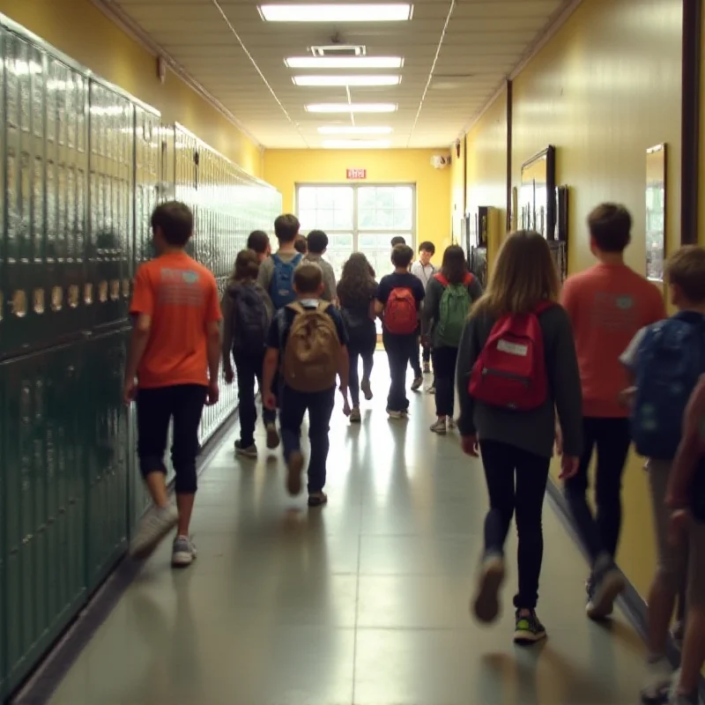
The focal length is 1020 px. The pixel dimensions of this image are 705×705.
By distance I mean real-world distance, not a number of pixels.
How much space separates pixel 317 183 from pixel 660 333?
592 inches

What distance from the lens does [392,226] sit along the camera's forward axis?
702 inches

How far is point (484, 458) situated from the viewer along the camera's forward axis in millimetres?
3646

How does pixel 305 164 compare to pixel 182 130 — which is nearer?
pixel 182 130

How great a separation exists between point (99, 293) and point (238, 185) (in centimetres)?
544

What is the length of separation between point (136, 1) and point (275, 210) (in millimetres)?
6646

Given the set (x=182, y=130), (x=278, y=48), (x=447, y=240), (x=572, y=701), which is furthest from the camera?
(x=447, y=240)

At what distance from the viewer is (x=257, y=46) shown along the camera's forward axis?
8.08 m

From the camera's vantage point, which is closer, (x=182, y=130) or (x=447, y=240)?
(x=182, y=130)

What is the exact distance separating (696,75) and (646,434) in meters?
1.48

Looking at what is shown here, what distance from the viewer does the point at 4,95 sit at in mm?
2986

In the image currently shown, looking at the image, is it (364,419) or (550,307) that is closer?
(550,307)

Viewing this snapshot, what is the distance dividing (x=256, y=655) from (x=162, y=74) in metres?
5.87

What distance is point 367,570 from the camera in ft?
15.2

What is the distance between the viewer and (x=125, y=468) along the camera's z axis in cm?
475

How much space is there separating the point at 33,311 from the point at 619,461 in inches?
85.8

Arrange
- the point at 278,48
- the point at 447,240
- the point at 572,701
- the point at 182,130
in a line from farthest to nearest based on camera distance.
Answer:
the point at 447,240, the point at 278,48, the point at 182,130, the point at 572,701

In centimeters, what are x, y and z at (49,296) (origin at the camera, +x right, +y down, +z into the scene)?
(-103, -19, 349)

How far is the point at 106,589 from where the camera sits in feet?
14.3

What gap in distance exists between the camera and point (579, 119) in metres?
6.00

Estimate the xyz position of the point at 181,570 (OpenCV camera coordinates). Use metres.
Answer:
(-0.78, 0.99, 4.64)

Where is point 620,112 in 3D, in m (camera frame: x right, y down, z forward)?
(1.29, -1.16, 4.91)

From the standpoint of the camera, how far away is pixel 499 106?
10.2 meters
